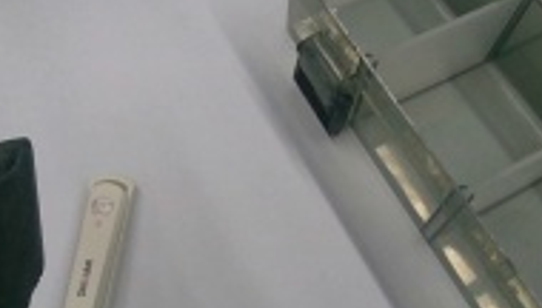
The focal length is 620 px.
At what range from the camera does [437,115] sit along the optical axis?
0.750ft

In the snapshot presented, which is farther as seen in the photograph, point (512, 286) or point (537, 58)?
point (537, 58)

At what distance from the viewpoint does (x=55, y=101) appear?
222 mm

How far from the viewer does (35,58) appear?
9.03 inches

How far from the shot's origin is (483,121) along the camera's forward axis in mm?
229

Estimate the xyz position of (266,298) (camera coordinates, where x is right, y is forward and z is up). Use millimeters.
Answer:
(-2, 198, -45)

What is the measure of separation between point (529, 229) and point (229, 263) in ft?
0.329

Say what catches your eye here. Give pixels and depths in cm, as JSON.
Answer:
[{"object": "nail clipper", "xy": [89, 289], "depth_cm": 18.2}]

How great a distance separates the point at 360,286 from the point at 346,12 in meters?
0.108

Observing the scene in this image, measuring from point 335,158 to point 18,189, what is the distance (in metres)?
0.146

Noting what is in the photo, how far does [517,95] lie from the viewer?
0.765ft

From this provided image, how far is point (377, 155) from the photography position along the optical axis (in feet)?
0.692

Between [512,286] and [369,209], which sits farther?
[369,209]

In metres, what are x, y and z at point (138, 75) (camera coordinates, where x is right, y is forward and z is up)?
(-0.050, 0.229, 0.029)

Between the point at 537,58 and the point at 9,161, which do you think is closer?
the point at 9,161

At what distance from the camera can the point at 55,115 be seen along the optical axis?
22.0 centimetres

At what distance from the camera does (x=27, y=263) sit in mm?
88

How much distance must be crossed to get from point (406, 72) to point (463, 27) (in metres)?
0.023
